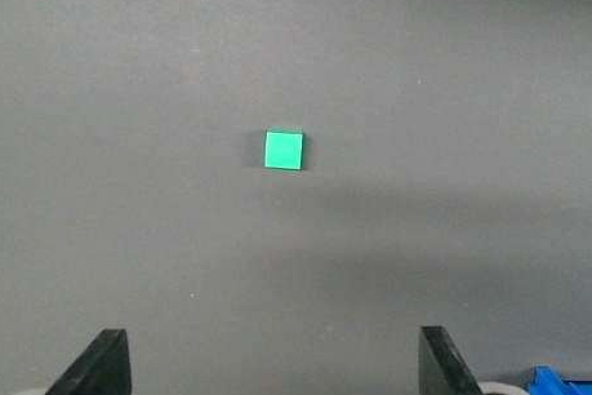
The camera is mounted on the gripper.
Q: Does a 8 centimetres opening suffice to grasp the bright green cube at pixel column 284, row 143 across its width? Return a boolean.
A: true
